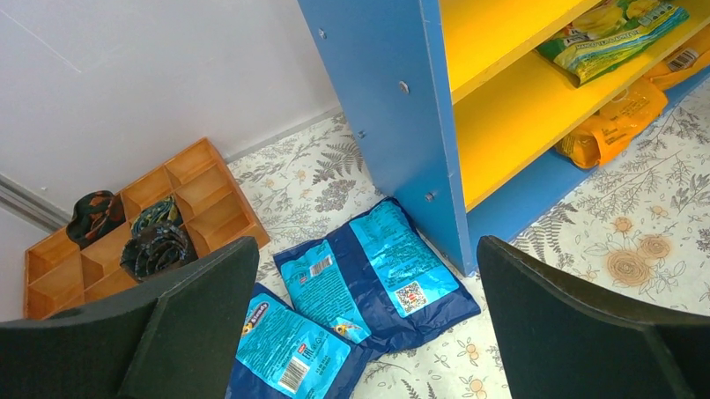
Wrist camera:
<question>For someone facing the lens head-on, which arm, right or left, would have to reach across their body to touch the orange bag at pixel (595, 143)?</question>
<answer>right</answer>
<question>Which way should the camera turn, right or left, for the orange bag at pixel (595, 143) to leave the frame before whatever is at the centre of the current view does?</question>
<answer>left</answer>
